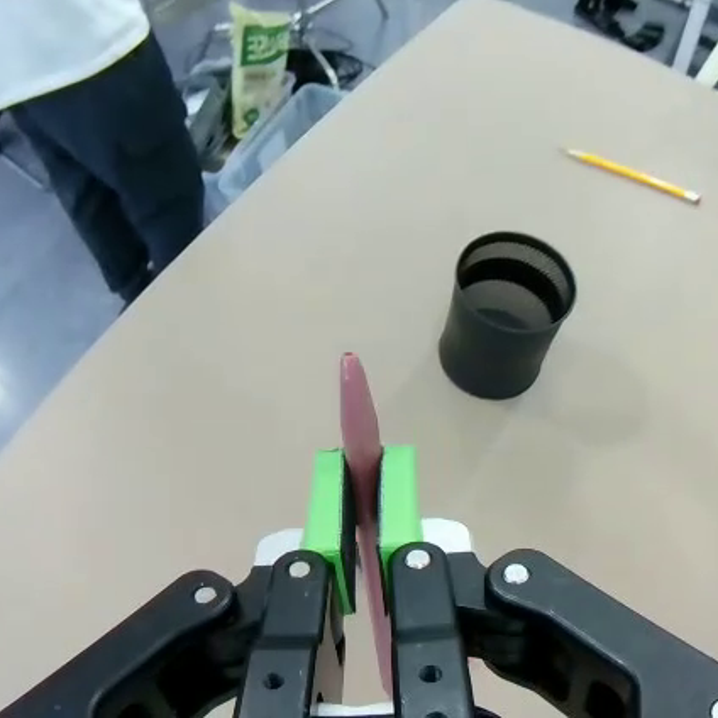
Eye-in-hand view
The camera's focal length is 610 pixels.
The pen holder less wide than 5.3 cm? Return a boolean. False
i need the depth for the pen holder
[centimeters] Roughly 45.3 cm.
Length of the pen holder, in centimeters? Roughly 12.3 cm.
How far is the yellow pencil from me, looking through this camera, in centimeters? Roughly 59.9 cm.
